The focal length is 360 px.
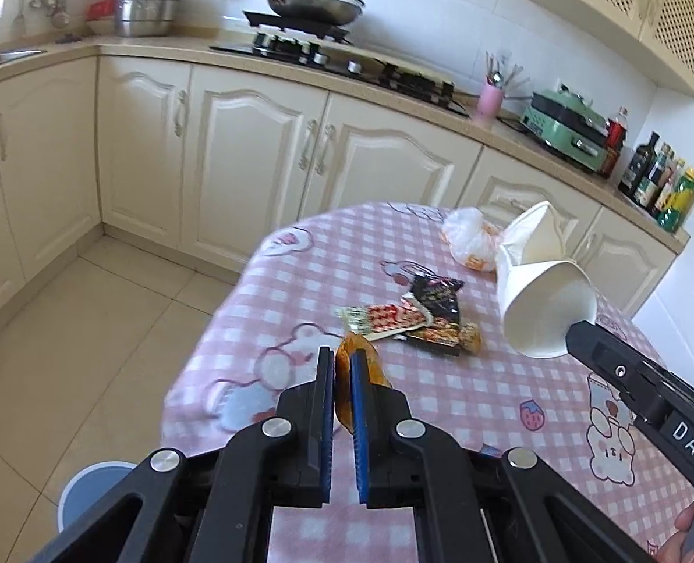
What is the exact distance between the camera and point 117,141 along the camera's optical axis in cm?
97.9

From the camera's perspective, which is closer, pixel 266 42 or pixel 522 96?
pixel 266 42

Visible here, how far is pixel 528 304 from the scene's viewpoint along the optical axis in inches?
6.49

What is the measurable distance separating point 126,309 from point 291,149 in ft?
2.467

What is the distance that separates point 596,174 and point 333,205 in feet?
3.150

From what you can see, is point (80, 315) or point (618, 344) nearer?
point (618, 344)

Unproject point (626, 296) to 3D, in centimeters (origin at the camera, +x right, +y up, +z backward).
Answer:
(96.4, -6.2, -96.5)

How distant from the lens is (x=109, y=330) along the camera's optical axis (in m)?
0.954

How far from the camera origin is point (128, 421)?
77.4 cm

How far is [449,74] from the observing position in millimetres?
1181

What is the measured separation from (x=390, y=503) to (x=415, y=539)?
5.41 inches

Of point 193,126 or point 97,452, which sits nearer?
point 97,452

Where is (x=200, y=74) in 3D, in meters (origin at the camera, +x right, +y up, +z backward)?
(-0.403, 0.569, -0.815)

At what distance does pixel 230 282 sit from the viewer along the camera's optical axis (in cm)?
126.0

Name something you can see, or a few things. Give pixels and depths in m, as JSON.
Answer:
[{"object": "pink checked table", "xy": [457, 403], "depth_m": 0.247}]

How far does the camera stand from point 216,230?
3.688ft

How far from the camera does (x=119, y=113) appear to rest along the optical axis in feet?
2.999

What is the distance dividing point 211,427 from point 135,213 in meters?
1.227
